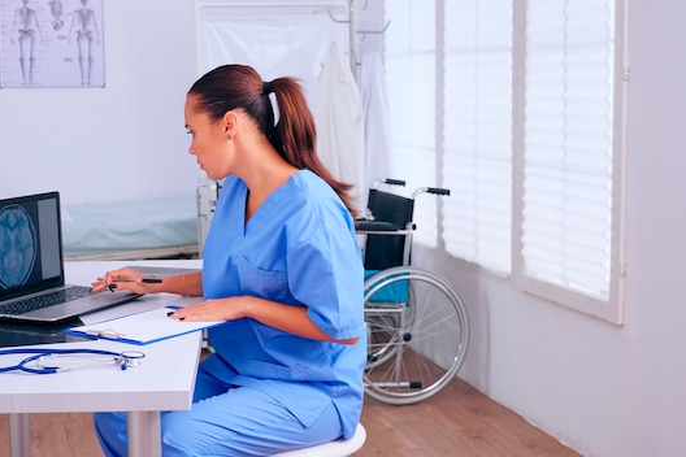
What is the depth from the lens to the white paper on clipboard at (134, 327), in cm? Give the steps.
Opposite edges: (64, 333), (224, 321)
Actual size across the view ≈ 29.9 cm
Size in the image = √((224 - 64)² + (333 - 321)²) = 160 px
Focal length ≈ 1100 px
Depth = focal length × actual size / size in the image = 1100 × 29.9 / 160 = 205.6 cm
